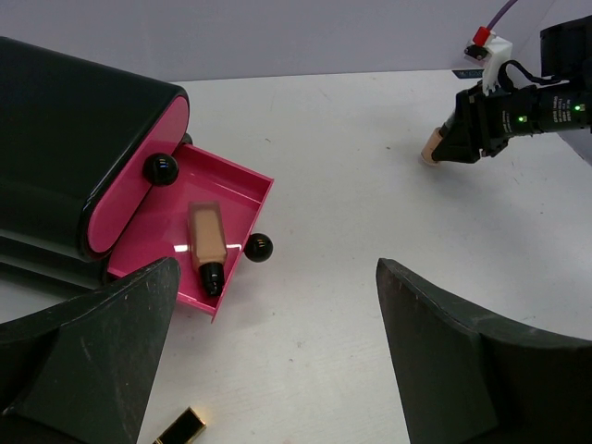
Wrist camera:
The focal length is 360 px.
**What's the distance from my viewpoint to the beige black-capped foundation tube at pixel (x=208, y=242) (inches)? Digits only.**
13.8

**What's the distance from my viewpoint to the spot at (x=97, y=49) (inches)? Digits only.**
21.9

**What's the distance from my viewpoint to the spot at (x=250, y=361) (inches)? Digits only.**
15.2

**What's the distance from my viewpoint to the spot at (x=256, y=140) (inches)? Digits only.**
22.9

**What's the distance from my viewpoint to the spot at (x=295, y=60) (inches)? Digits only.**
26.6

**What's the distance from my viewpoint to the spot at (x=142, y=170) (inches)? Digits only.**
12.4

